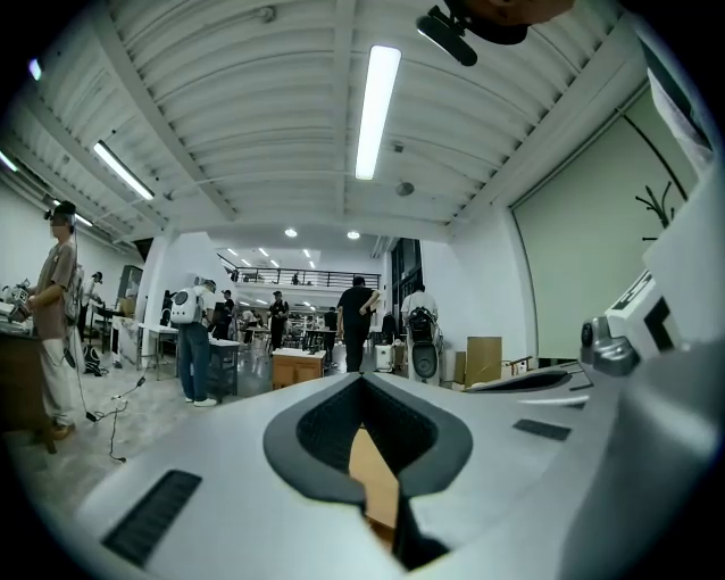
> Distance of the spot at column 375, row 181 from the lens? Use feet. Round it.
7 feet
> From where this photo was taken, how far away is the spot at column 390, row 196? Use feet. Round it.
7 feet
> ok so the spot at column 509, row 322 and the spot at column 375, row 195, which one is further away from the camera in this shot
the spot at column 375, row 195
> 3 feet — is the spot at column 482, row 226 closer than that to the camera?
no
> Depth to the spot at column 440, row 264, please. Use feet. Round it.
10 feet
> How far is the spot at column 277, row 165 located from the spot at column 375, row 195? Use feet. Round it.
4 feet
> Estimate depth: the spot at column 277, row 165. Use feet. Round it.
6 feet
